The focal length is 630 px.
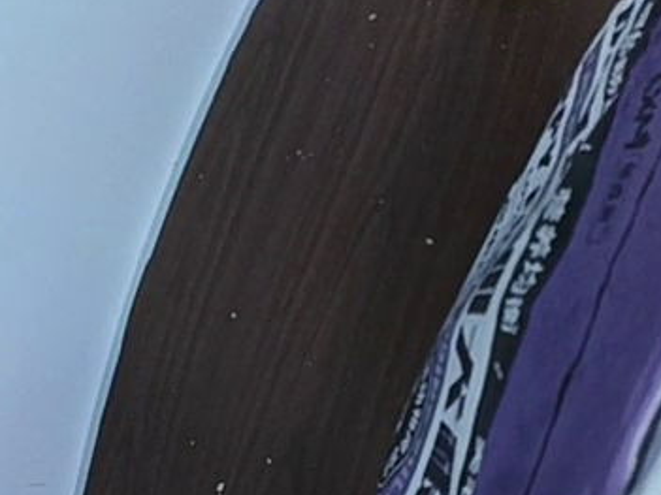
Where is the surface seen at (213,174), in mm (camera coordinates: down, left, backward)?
(-68, 109, -582)

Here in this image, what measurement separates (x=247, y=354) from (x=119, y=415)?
170 millimetres

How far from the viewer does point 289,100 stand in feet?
1.82

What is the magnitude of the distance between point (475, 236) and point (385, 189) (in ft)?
0.28

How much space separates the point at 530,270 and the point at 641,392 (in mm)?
72

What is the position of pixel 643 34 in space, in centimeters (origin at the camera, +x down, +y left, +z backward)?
(-5.1, -7.1, -12.9)

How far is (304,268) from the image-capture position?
1.595 feet

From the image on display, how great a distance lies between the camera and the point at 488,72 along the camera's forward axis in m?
0.45

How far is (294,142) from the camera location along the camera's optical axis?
0.54 meters

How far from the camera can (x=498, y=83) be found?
0.44 meters

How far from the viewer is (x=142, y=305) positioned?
0.59 m

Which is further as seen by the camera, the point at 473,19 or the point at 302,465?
the point at 473,19

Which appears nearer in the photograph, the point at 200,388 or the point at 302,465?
the point at 302,465

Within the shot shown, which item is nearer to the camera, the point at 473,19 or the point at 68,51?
the point at 473,19

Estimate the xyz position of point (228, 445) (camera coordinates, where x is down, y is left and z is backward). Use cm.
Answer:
(15.3, 8.3, -47.9)

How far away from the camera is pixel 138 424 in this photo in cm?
54.5

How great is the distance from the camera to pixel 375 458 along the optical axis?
40.6cm

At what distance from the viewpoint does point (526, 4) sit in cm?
44.9

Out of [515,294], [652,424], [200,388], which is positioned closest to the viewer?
[652,424]

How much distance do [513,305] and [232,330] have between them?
15.73 inches

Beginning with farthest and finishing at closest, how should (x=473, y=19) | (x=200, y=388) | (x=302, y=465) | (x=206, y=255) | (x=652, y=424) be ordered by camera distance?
(x=206, y=255)
(x=200, y=388)
(x=473, y=19)
(x=302, y=465)
(x=652, y=424)

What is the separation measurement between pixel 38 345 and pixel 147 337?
0.11 meters

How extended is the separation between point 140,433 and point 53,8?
381mm
